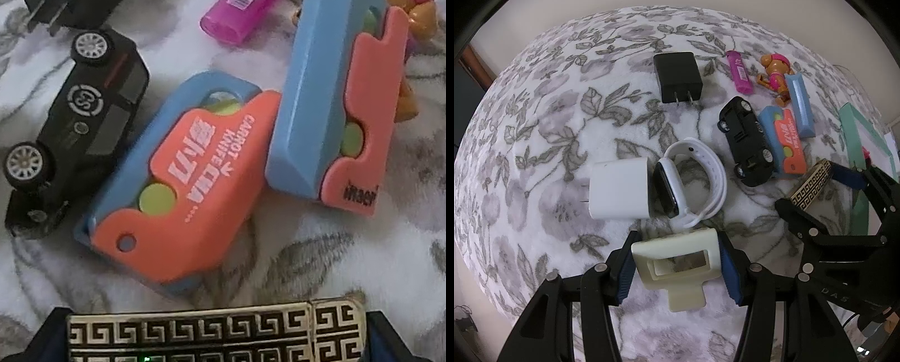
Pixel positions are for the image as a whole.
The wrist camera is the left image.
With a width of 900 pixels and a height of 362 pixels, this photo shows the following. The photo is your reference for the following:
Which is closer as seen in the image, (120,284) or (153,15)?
(120,284)

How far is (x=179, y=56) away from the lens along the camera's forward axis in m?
0.162

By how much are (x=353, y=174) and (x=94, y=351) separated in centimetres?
8.4

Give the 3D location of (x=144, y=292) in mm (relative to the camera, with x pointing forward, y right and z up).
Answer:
(121, -23, -33)

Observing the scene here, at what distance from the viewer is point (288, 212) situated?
13.3 centimetres

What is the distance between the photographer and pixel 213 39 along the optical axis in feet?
0.548

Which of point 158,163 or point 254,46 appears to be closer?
point 158,163

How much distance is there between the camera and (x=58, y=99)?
0.376 ft

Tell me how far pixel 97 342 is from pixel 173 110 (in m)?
0.072

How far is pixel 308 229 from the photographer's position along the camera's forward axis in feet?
0.429

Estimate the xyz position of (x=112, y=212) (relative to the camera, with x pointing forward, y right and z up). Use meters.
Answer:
(0.112, -0.030, -0.009)

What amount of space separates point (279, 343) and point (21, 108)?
0.419 feet

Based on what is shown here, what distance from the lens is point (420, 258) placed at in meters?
0.127

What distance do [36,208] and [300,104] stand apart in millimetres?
76

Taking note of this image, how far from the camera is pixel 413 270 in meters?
0.125

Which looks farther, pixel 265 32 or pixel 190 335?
pixel 265 32

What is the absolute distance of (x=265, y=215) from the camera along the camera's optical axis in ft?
0.435
